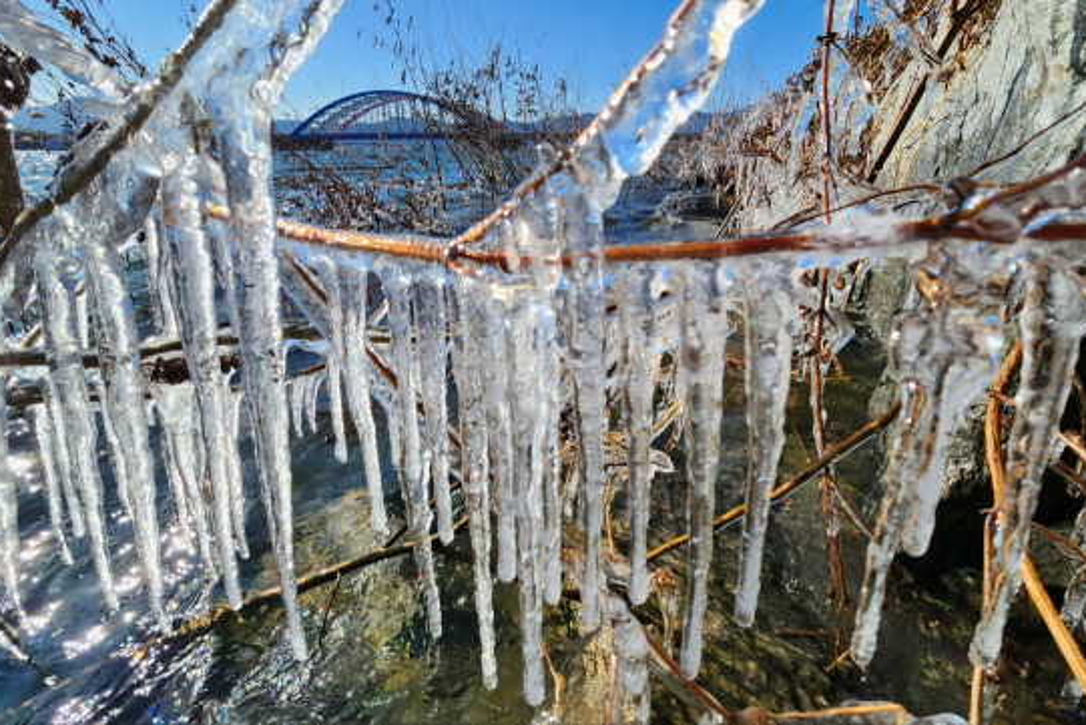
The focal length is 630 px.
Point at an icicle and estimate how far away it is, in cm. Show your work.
Position in the image: (263, 286)
Edge pixels: (251, 57), (300, 659)
Apparent size = sqrt((300 - 251)^2 + (659 - 57)^2) = 604 px
Physical size ≈ 28.5 cm
Depth = focal length * physical size / apparent size = 630 * 28.5 / 604 = 29.7 cm
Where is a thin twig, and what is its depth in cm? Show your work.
Position in the image: (795, 478)
Edge pixels: (647, 561), (900, 412)
Apparent size = sqrt((900 - 647)^2 + (561 - 412)^2) = 294 px
Physical size ≈ 19.3 cm
Depth = focal length * physical size / apparent size = 630 * 19.3 / 294 = 41.4 cm
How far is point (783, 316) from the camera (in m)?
0.238
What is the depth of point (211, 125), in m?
0.273
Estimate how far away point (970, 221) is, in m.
0.195
